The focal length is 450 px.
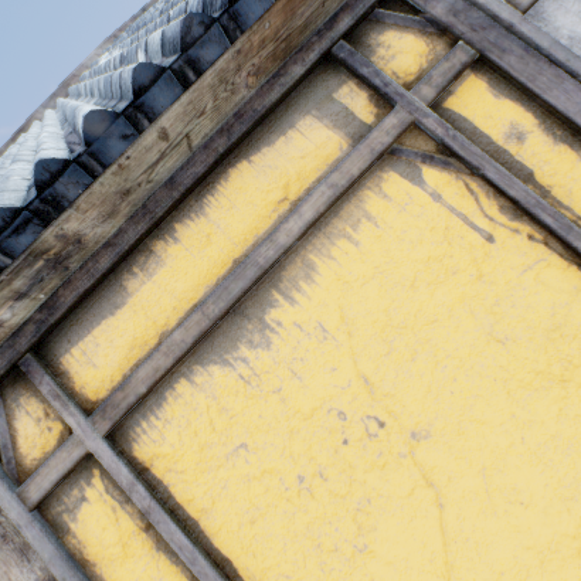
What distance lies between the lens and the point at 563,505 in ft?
5.56

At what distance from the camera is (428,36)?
6.11 feet

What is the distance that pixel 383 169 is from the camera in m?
1.81

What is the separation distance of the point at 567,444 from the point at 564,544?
0.32 m

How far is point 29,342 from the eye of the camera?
170 centimetres

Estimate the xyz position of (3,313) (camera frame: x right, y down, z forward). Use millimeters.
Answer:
(-955, 76, 1418)

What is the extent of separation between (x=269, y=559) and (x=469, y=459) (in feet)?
2.58

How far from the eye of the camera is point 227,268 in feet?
5.82

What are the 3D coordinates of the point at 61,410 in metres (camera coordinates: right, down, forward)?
(-0.88, 0.46, 1.68)

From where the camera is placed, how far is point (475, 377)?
1733 millimetres

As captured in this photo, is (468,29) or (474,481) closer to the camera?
(474,481)

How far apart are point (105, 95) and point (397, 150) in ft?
3.95

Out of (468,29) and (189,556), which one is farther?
(468,29)

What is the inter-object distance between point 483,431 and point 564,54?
4.78 ft

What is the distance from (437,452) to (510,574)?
438mm

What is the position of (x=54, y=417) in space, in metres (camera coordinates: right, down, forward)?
(-0.93, 0.49, 1.72)

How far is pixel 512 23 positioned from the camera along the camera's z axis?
1.83 m

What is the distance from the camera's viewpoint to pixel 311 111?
1834 mm

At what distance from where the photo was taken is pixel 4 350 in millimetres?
1696

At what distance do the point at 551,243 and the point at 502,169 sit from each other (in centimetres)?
33
